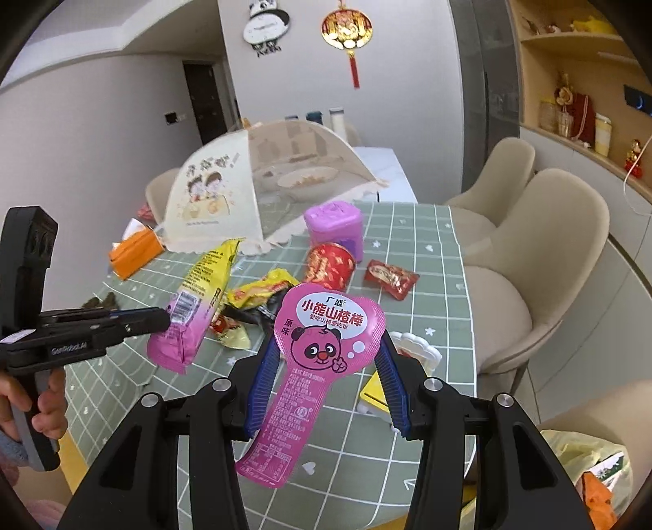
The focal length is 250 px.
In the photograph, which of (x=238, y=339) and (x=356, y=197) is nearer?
(x=238, y=339)

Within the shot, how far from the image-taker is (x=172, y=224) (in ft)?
1.95

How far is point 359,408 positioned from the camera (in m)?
0.24

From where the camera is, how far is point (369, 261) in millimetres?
394

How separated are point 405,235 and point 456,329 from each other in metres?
0.24

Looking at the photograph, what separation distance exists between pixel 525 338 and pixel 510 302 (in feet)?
0.67

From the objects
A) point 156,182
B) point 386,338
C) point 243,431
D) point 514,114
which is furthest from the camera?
point 156,182

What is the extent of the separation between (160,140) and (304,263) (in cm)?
290.0

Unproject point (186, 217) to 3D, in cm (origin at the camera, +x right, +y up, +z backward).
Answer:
(-36.3, 14.7, -57.3)

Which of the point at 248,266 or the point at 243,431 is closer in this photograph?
the point at 243,431

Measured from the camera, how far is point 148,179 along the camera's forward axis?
2037mm

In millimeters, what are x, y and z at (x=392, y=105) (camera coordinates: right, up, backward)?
(505, 1285, -1567)

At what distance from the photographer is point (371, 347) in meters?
0.11

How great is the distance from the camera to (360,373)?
10.86 inches

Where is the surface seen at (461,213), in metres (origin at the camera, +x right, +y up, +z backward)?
(0.695, 0.310, -1.141)

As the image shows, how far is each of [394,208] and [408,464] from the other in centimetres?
52.3

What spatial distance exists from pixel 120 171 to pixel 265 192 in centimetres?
213.8

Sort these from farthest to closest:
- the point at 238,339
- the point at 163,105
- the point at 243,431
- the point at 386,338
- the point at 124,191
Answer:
the point at 163,105, the point at 124,191, the point at 238,339, the point at 386,338, the point at 243,431

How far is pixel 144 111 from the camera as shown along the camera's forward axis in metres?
1.75

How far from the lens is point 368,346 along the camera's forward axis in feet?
0.35

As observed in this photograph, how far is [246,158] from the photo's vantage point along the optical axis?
0.51 m

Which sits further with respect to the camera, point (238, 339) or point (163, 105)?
point (163, 105)

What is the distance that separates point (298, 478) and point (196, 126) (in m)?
3.81
